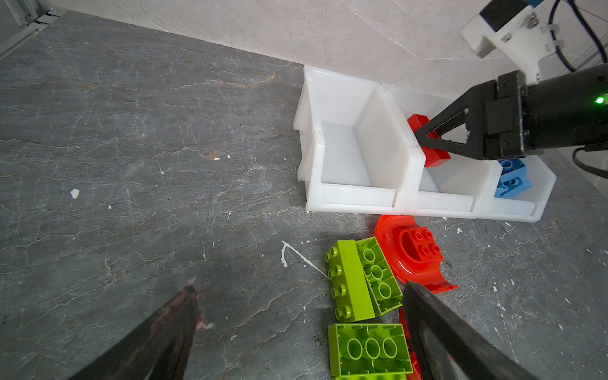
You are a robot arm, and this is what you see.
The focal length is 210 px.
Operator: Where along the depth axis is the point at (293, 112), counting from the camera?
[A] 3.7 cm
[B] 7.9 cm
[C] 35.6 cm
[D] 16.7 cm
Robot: C
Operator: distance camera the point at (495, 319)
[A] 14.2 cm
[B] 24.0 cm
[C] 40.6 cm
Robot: B
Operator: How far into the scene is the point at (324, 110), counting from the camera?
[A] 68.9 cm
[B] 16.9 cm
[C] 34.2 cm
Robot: C
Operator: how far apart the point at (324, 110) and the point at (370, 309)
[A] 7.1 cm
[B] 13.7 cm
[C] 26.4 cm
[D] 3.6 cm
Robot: C
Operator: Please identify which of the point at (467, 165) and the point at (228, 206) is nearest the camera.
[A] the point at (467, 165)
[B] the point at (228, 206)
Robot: B
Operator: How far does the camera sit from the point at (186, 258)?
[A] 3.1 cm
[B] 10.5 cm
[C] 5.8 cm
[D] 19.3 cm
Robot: D
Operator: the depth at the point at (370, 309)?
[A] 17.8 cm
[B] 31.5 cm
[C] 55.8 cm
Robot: A
